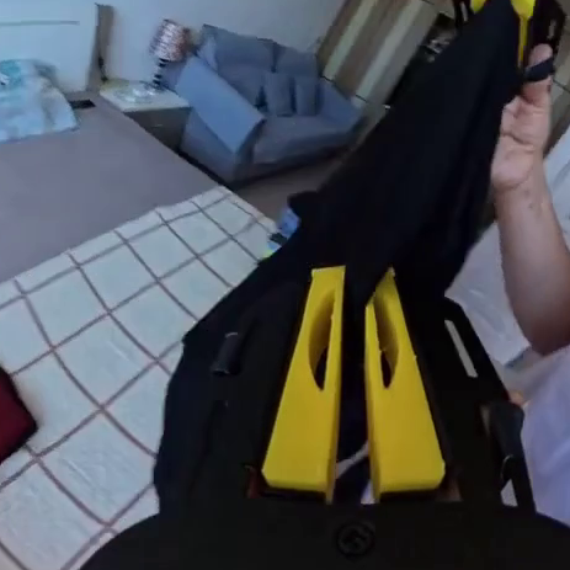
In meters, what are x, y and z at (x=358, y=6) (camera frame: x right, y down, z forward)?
(0.866, -3.799, 3.698)

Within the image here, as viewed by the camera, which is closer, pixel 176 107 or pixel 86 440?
pixel 86 440

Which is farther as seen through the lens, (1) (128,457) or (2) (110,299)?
(2) (110,299)

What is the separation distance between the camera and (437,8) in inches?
128.98

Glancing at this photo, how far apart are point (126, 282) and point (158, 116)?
181.9cm

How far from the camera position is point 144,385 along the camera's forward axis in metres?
0.833

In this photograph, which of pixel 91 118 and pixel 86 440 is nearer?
pixel 86 440

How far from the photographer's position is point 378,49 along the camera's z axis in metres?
3.926

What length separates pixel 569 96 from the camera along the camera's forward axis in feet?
9.624

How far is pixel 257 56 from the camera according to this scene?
2.900 metres

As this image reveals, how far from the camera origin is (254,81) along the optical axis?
2.930 metres

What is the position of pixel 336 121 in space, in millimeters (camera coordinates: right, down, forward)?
(623, -2121, 4127)

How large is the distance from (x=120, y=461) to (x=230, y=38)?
3144 millimetres

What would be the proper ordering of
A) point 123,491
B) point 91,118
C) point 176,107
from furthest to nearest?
point 176,107
point 91,118
point 123,491

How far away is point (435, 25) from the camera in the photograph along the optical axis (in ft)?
11.390

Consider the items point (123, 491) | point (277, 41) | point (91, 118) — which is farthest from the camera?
point (277, 41)

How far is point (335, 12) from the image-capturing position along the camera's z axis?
371.9cm

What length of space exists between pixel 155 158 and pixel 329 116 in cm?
316.2

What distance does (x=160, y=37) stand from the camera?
6.975 feet

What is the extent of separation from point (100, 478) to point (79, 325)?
41.7 cm

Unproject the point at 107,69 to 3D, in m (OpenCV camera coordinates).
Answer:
(-1.355, -1.529, 2.073)

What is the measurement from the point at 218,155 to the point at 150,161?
1069 mm

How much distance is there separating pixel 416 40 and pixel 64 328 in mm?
4939
